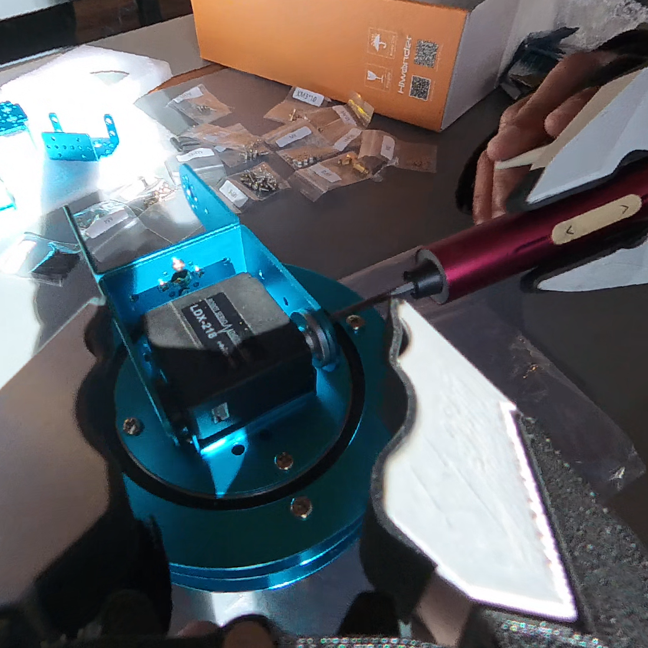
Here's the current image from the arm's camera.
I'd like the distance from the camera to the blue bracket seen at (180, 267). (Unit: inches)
Around 6.7 in.

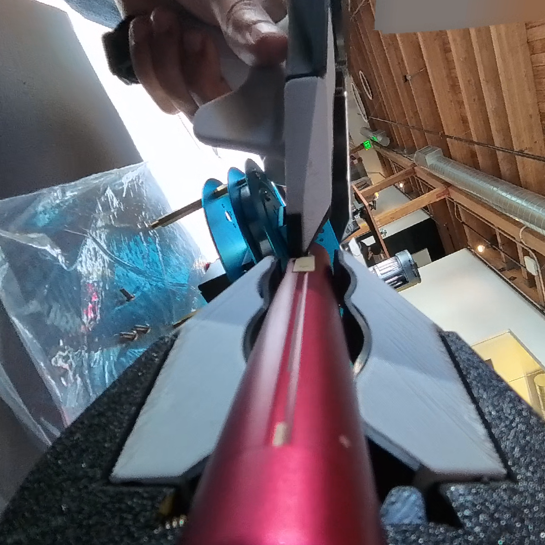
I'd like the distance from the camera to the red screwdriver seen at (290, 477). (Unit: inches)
Around 1.8 in.

